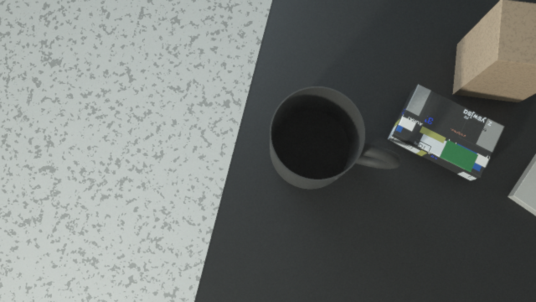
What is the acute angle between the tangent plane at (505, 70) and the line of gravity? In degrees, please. 0
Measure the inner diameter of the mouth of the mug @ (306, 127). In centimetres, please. 7.1
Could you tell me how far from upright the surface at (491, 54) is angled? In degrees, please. 0
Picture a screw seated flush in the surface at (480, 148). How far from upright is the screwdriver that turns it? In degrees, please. 0
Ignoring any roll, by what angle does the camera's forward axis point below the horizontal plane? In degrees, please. 82
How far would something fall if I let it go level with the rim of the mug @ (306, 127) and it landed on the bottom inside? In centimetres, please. 8.8
